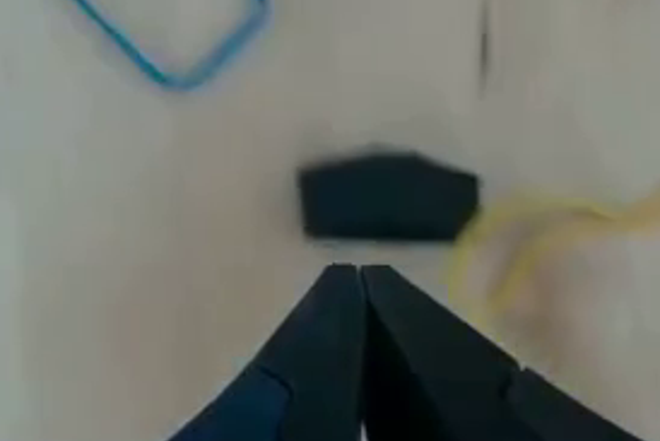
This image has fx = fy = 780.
Estimate the camera's range to the small black block @ (376, 196). Approx. 22.9 centimetres
is the small black block @ (376, 196) thinner than 1 centimetre across No
